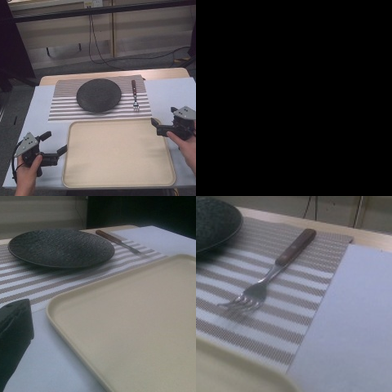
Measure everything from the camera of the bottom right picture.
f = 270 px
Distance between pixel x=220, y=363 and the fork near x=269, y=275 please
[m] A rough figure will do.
0.12m.
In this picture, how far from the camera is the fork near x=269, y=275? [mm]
281mm.
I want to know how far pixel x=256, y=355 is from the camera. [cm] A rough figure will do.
19cm.
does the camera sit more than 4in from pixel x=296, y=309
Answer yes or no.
Yes.
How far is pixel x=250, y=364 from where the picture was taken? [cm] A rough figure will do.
18cm.
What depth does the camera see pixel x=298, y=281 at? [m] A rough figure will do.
0.28m.
